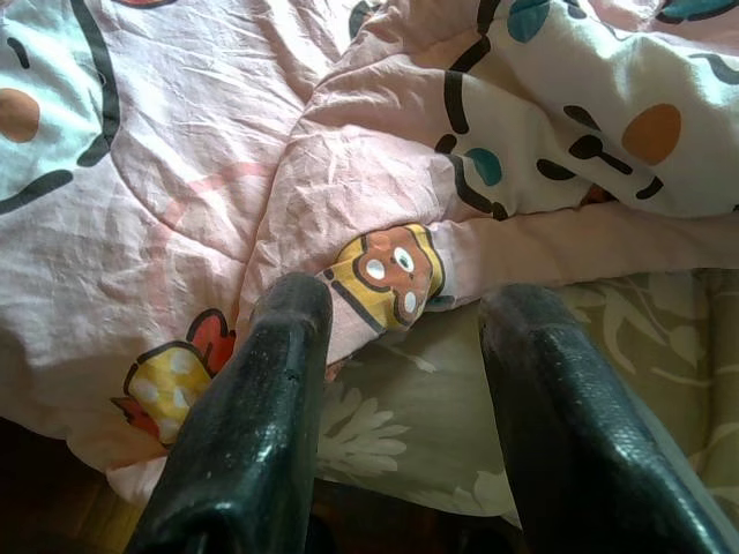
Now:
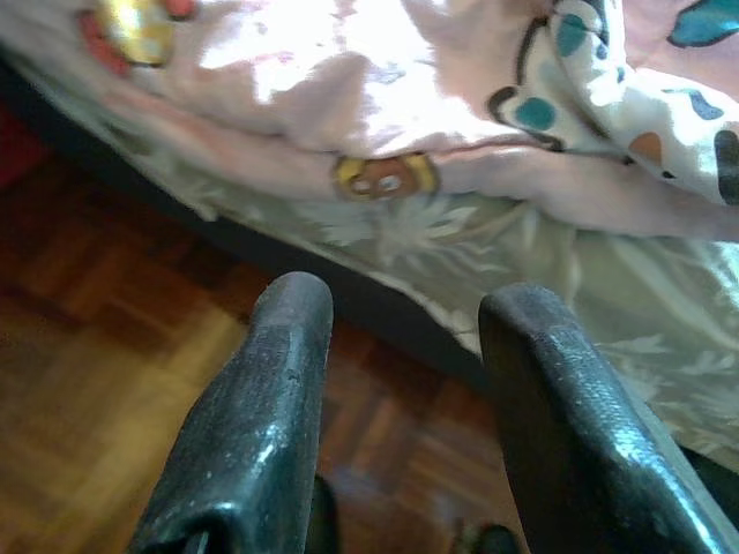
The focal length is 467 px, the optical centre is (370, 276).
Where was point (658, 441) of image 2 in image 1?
on the gripper
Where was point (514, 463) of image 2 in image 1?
on the gripper
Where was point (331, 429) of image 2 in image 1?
out of view
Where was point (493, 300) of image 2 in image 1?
on the gripper
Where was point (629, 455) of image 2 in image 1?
on the gripper
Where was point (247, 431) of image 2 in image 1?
on the gripper
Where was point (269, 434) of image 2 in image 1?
on the gripper
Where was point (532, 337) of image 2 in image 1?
on the gripper
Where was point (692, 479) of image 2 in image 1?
on the gripper
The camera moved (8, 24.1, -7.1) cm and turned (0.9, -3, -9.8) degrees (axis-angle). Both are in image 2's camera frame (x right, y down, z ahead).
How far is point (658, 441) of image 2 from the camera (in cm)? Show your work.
Match in image 1: it moves with the camera, so can't triangulate
Depth by eye ≈ 5.7 cm
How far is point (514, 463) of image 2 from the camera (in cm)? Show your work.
Match in image 1: it moves with the camera, so can't triangulate
Depth by eye ≈ 8.2 cm
